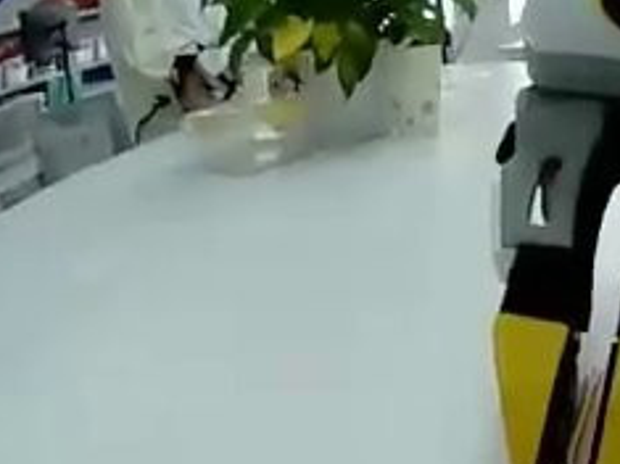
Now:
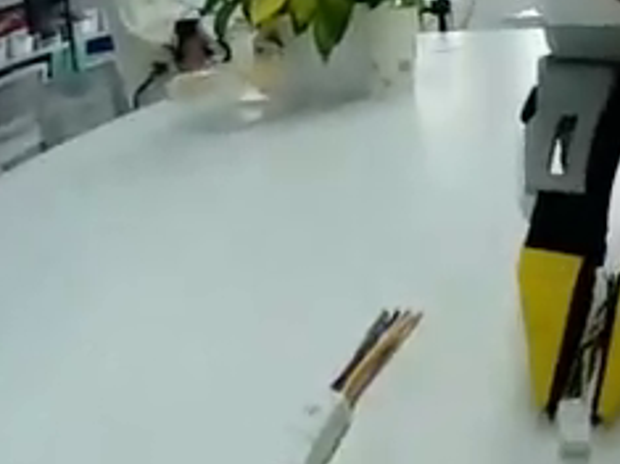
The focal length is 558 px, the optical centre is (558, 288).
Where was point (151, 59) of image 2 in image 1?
[154, 92]
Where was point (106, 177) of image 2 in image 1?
[118, 220]
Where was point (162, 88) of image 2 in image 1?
[167, 123]
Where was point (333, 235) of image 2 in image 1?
[395, 299]
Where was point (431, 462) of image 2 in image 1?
out of view
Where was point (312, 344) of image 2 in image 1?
[407, 430]
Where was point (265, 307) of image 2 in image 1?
[338, 384]
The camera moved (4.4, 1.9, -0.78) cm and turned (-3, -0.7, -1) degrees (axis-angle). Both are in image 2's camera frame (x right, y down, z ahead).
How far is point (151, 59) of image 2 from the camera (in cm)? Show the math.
In image 1: (154, 92)
Lens distortion: too large to triangulate
Depth: about 98.1 cm
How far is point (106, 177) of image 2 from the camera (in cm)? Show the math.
In image 1: (118, 220)
Lens distortion: too large to triangulate
Depth: about 45.7 cm
